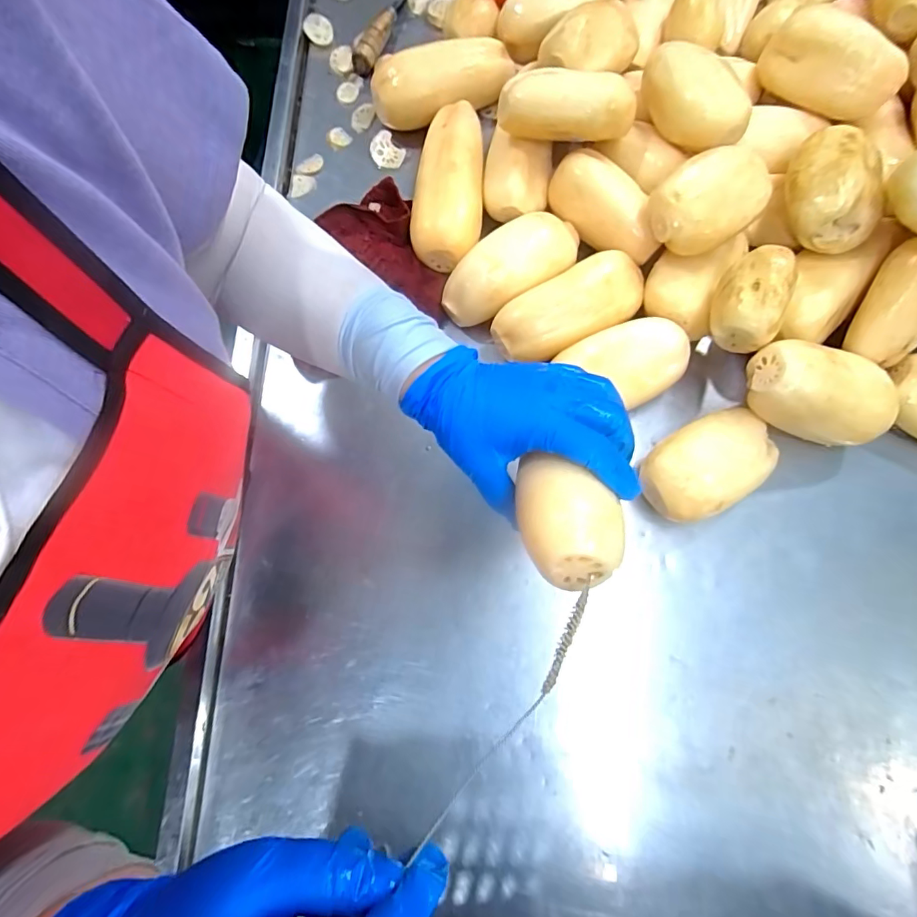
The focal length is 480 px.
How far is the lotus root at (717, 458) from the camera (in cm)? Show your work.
Edge pixels: (645, 500), (766, 424)
Physical span: about 13.2 cm
Span in the image = sqrt((766 - 645)^2 + (500 - 424)^2) = 143 px
Distance = focal length * physical span / span in the image = 480 * 13.2 / 143 = 44.3 cm
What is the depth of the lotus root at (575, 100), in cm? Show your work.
Edge pixels: (498, 103), (636, 107)
Physical span: about 13.8 cm
Span in the image = sqrt((636 - 498)^2 + (107 - 103)^2) = 138 px
Distance = focal length * physical span / span in the image = 480 * 13.8 / 138 = 48.0 cm
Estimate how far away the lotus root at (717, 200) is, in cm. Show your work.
Edge pixels: (652, 234), (764, 162)
Physical span: about 12.5 cm
Span in the image = sqrt((764 - 652)^2 + (234 - 162)^2) = 133 px
Distance = focal length * physical span / span in the image = 480 * 12.5 / 133 = 45.1 cm
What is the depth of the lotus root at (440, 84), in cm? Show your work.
Edge pixels: (372, 101), (511, 59)
Physical span: about 16.9 cm
Span in the image = sqrt((511 - 372)^2 + (101 - 59)^2) = 145 px
Distance = focal length * physical span / span in the image = 480 * 16.9 / 145 = 55.9 cm
